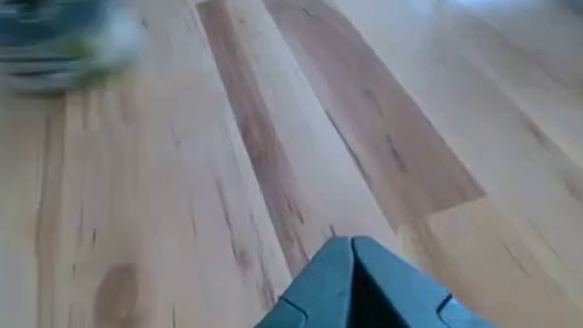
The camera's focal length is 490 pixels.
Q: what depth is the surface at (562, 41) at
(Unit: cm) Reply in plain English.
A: Approximately 27.1 cm.
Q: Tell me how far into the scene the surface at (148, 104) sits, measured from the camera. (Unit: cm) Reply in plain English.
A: The surface at (148, 104) sits about 27.4 cm away.
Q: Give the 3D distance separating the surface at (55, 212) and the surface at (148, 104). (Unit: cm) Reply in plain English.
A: I get 7.9 cm.
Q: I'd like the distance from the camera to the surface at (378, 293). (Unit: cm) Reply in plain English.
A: Maybe 7.8 cm.
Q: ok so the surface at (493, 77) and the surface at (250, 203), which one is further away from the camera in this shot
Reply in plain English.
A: The surface at (493, 77) is deeper.
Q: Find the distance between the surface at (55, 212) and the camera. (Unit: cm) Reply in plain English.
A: Around 22.5 cm.
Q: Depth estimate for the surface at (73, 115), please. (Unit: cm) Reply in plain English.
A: Somewhere near 27.6 cm.
